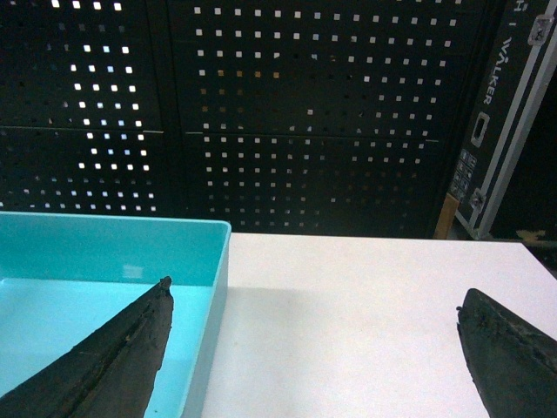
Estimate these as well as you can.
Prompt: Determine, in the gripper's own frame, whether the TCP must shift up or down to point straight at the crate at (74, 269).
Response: down

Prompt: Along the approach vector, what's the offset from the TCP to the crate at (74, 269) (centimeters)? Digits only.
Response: 27.1

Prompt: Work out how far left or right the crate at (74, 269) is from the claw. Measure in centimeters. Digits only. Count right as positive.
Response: -28.3

